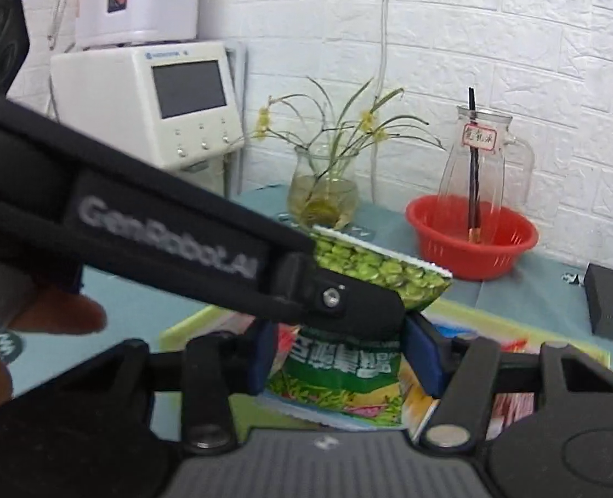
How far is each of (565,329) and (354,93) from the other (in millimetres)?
497

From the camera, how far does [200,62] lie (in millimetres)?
704

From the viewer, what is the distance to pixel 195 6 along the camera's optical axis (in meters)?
0.69

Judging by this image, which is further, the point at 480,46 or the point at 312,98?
the point at 312,98

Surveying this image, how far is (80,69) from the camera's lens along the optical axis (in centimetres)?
70.5

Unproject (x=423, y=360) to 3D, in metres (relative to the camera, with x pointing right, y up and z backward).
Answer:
(0.033, -0.032, -0.111)

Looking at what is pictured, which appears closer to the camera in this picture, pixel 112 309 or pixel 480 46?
pixel 112 309

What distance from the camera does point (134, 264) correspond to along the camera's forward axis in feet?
0.21

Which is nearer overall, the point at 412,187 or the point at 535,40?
the point at 535,40

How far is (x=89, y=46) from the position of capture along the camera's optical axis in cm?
70.3

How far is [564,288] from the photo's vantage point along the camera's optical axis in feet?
1.60

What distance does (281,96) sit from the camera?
75.0 centimetres

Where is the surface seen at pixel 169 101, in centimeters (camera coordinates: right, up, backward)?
(-24.3, 25.2, -65.9)

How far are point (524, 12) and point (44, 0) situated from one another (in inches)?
42.47

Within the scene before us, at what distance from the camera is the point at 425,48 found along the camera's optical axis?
1.858 ft

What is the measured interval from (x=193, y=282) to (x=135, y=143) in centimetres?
68.8

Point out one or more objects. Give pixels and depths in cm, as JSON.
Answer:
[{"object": "green snack packet", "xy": [361, 265], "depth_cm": 14.1}]

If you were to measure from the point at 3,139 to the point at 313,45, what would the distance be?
71.6 cm
